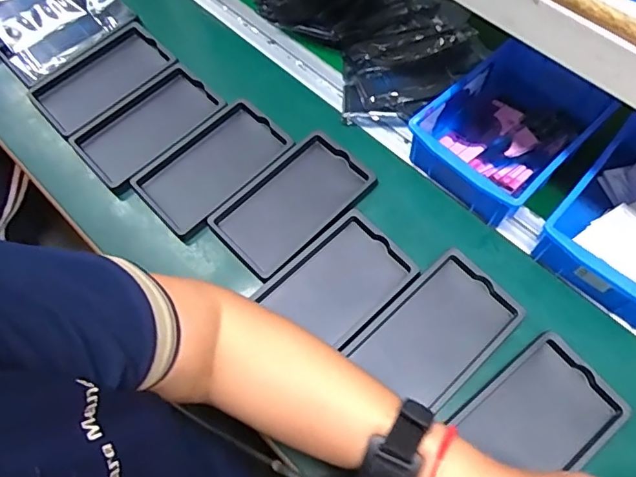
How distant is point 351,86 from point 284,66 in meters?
0.09

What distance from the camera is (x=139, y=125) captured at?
1.902 feet

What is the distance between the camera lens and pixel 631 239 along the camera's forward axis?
462mm

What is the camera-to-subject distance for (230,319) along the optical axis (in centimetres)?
36.0

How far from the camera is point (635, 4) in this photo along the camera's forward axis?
32.2cm

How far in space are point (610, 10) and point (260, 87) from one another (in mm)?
396

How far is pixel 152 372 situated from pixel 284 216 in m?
0.28

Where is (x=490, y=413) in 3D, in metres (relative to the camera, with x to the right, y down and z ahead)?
(0.149, 0.151, 0.436)

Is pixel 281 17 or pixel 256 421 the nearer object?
pixel 256 421

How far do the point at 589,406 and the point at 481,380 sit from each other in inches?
3.57

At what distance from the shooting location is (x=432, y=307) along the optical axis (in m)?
0.47

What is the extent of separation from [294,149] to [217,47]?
0.714ft

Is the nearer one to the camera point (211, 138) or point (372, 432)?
point (372, 432)

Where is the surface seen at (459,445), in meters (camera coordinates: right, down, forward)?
(0.090, 0.131, 0.319)

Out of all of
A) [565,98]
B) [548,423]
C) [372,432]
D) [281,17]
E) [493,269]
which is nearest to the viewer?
[372,432]

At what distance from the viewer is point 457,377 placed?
446 mm

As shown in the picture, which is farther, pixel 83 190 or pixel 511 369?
pixel 83 190

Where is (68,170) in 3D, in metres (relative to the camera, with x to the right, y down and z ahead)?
(-0.268, -0.073, 0.542)

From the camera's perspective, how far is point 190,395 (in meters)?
0.35

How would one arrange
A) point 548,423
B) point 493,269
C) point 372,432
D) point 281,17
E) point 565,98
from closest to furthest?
1. point 372,432
2. point 548,423
3. point 493,269
4. point 565,98
5. point 281,17

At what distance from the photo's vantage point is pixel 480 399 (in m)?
0.44

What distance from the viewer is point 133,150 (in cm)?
55.4

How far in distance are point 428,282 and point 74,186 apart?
1.243ft
